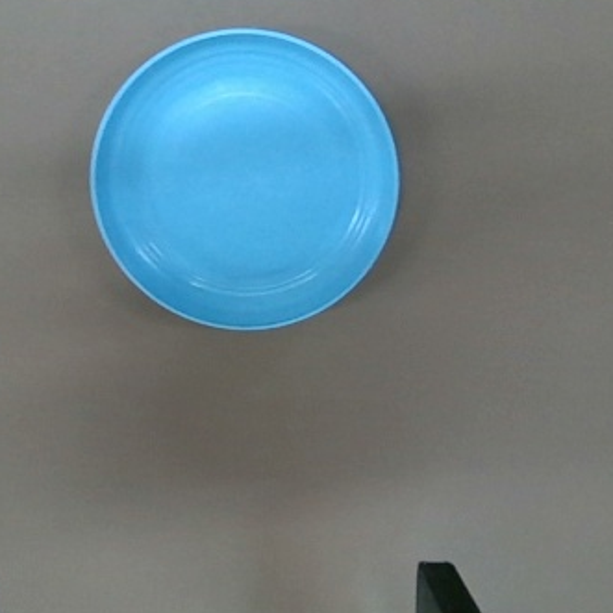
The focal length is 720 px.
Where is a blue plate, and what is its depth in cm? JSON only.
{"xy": [243, 169], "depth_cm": 47.5}
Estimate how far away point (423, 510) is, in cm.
59.2
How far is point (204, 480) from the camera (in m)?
0.581
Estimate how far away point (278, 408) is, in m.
0.554
